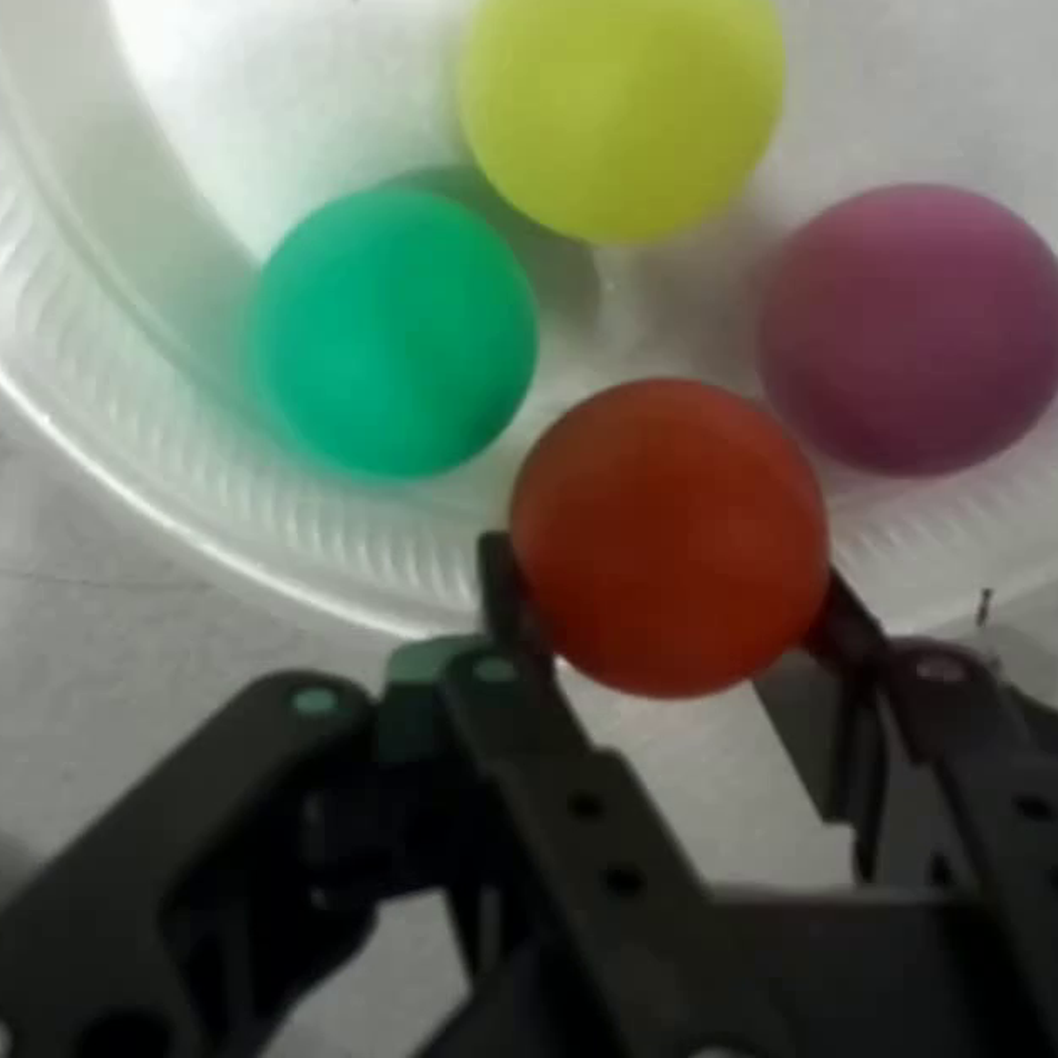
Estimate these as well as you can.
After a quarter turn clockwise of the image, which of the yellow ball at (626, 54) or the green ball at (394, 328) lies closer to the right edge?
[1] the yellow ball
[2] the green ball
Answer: 1
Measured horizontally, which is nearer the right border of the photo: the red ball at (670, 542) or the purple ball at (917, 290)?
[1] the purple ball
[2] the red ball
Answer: 1
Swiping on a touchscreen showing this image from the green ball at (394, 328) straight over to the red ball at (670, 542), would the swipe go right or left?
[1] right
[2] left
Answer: 1
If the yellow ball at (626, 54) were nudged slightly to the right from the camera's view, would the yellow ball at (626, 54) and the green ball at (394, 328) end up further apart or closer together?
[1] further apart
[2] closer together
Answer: 1
